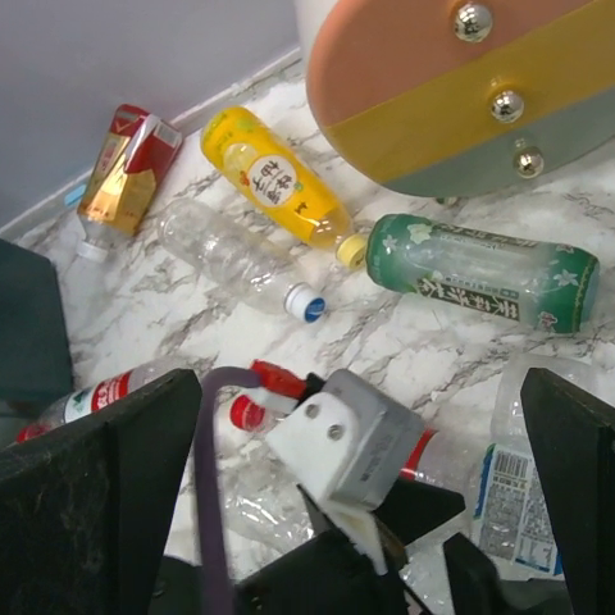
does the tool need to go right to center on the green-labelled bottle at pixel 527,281 Yes.
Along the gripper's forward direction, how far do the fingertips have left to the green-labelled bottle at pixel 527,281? 18.5 cm.
